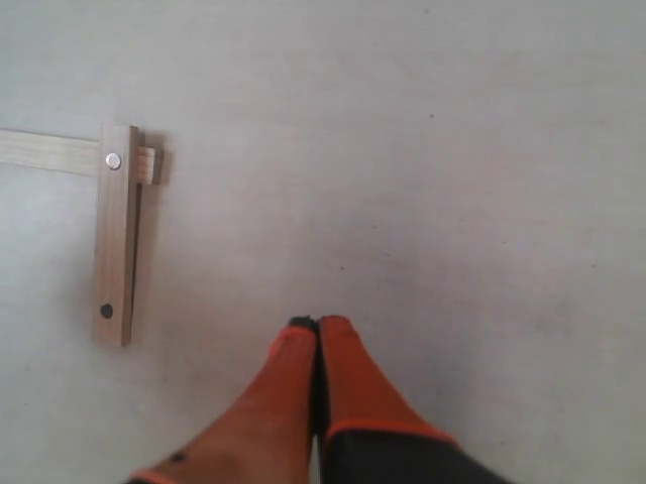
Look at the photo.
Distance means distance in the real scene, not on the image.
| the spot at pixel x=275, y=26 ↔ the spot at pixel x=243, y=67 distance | 2.4 cm |
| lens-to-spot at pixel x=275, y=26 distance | 24.1 cm |
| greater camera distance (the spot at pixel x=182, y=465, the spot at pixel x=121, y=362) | the spot at pixel x=121, y=362 |
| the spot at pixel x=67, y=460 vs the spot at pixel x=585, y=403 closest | the spot at pixel x=585, y=403 |
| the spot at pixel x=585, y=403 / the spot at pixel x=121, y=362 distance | 21.8 cm |
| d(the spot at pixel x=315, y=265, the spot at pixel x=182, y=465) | 17.3 cm |
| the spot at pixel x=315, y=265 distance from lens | 23.3 cm |
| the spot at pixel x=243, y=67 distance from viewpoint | 24.5 cm |
